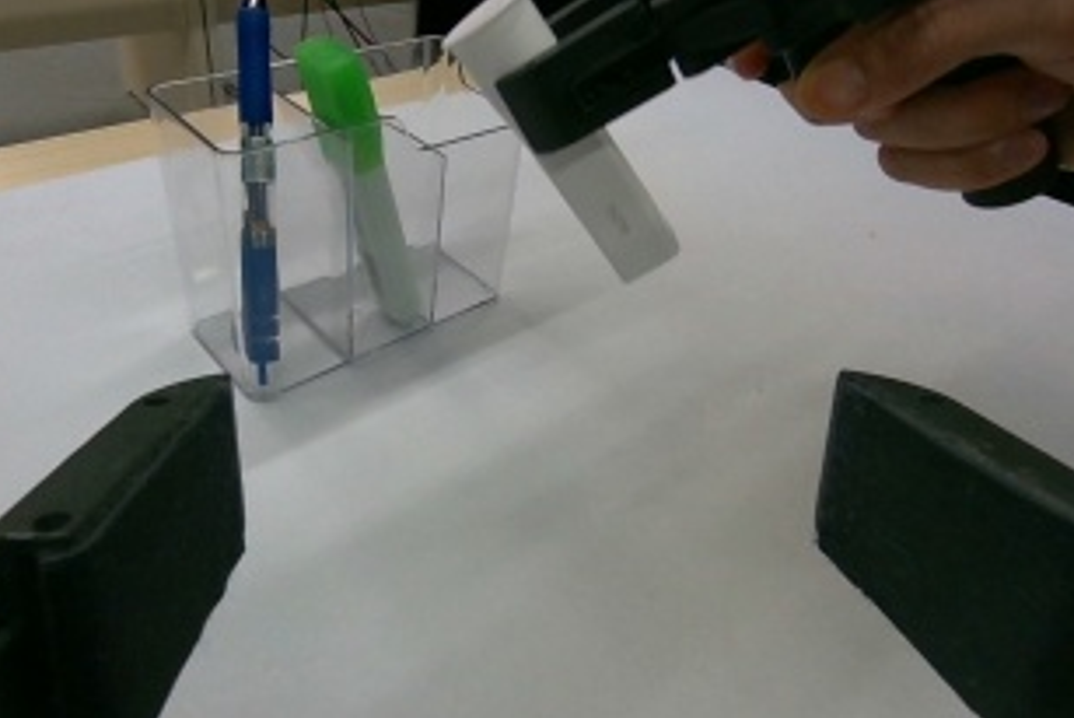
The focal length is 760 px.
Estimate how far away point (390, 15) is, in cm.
180.8
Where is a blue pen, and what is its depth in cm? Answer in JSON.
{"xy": [253, 19], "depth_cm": 26.1}
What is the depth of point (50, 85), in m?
2.12
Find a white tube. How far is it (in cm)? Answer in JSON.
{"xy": [502, 36], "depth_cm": 19.3}
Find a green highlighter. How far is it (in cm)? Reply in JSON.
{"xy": [330, 64], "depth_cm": 24.0}
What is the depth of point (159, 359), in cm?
30.3
